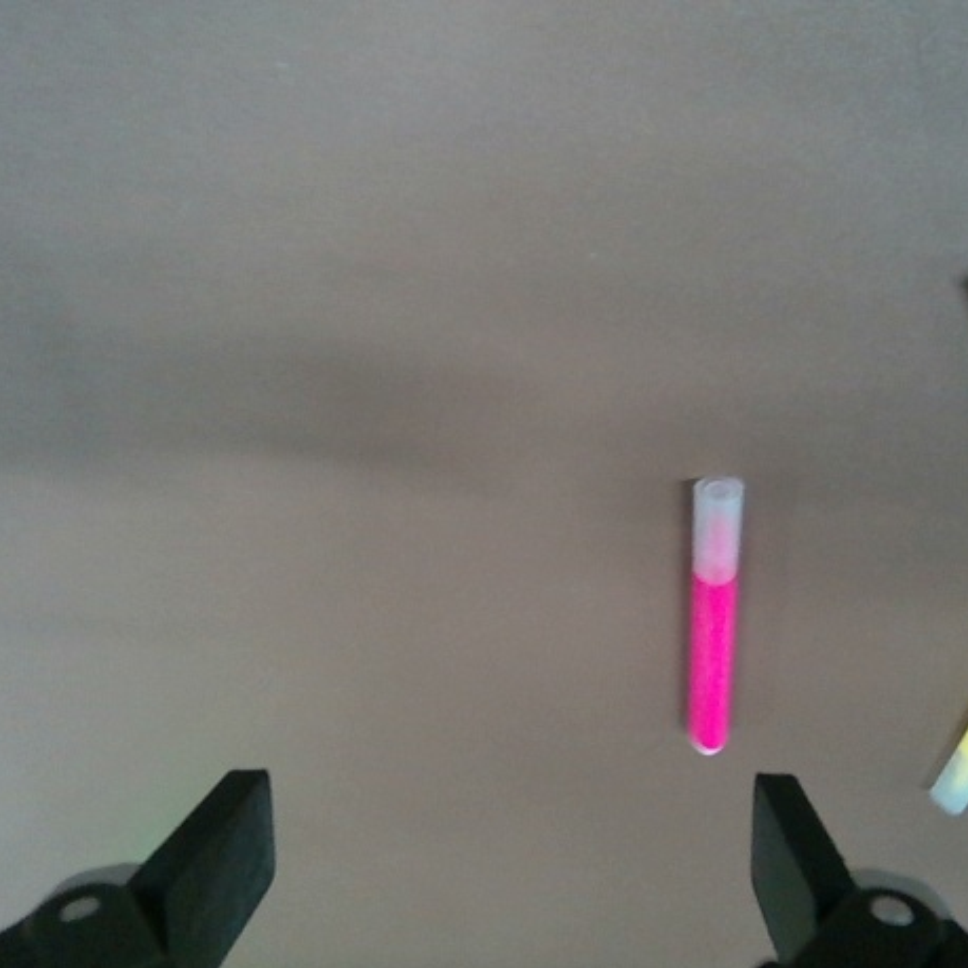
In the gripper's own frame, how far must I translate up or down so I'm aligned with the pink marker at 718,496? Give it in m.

0.059 m up

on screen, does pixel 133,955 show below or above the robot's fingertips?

below

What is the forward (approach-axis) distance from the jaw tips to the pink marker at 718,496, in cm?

10.5 cm

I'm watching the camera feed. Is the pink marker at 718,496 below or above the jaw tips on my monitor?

above

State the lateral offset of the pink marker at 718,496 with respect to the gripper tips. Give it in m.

0.060 m to the right

